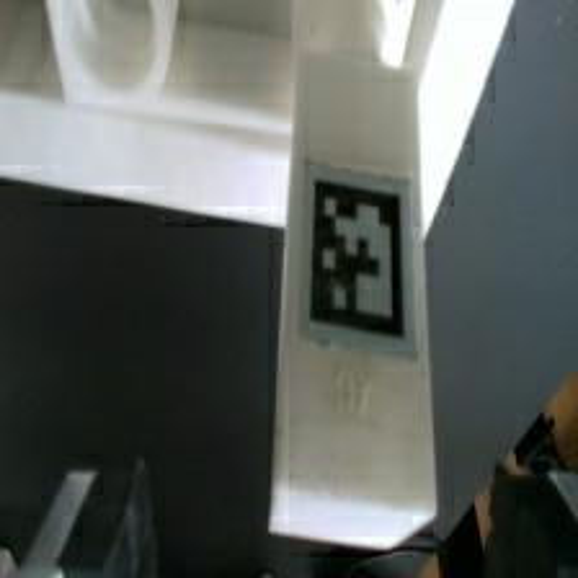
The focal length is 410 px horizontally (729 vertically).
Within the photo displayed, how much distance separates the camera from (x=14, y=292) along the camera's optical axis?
22.0 centimetres

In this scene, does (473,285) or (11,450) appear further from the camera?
(11,450)

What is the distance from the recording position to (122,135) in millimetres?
136

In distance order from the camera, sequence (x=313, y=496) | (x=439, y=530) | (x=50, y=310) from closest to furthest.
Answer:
(x=313, y=496), (x=50, y=310), (x=439, y=530)

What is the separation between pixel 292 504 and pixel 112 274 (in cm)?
16.6

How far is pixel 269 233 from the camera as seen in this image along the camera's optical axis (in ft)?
0.677

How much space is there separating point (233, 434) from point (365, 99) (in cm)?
22.1

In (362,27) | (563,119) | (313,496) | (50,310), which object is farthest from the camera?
(50,310)

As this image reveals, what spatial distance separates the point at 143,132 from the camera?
136 millimetres

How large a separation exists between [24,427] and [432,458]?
29.4cm

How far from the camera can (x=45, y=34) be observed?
13.8cm

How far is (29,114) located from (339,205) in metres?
0.105

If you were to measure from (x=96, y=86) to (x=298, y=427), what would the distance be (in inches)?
3.61

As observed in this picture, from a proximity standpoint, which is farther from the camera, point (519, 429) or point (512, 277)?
point (519, 429)

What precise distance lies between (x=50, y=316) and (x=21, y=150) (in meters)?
0.107

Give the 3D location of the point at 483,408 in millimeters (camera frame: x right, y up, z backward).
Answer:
(138, -51, -296)

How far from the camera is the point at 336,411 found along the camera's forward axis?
85 mm

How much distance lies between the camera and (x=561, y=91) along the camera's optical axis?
0.571 ft

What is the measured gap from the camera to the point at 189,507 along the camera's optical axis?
353 millimetres

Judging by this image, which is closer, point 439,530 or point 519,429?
point 519,429

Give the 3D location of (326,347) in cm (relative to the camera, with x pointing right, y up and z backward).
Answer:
(0.7, -0.8, -8.9)

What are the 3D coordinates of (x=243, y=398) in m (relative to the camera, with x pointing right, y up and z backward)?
(-0.033, -0.044, -0.276)

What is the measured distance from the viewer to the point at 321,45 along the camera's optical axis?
12.0 centimetres
